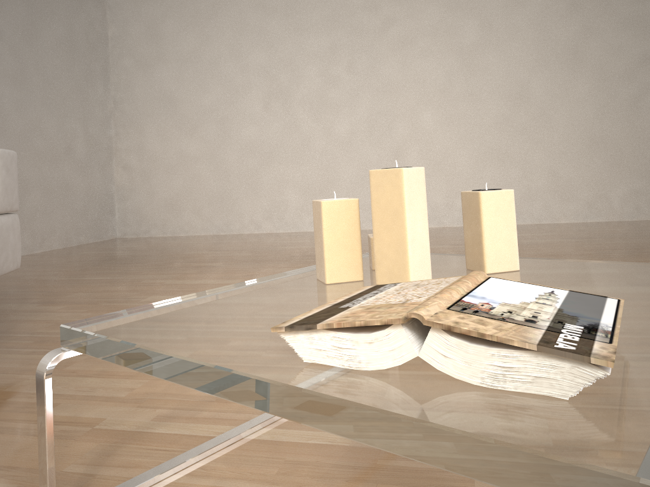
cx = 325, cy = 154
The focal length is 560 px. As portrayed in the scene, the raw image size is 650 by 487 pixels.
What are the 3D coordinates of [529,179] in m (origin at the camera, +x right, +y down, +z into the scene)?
(1.55, 0.19, 4.22)

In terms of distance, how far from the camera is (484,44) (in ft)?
14.2

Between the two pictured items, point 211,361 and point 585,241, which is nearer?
point 211,361

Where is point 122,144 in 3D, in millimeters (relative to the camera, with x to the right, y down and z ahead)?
(-1878, -90, 5147)

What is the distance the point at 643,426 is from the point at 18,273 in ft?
11.1

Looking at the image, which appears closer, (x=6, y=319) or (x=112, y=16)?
(x=6, y=319)

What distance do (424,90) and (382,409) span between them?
4.16 metres

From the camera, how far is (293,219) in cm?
470

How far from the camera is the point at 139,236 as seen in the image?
5074 mm

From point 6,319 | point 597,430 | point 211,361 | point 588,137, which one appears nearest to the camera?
point 597,430

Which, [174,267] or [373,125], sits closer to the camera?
[174,267]

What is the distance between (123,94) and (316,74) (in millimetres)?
1866

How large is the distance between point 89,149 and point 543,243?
12.3 feet

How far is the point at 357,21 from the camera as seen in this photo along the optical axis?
15.1 feet

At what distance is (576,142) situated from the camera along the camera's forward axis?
163 inches

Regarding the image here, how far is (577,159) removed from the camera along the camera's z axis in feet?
13.6

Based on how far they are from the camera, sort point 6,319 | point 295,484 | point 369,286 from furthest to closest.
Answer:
point 6,319 → point 295,484 → point 369,286

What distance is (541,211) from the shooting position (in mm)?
4186

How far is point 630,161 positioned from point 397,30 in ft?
6.56

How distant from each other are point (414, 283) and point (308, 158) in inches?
159

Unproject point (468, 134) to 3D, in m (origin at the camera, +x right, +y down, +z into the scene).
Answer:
(1.12, -0.16, 4.34)

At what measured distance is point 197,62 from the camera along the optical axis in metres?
4.97

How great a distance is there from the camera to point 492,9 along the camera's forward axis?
4.32 m
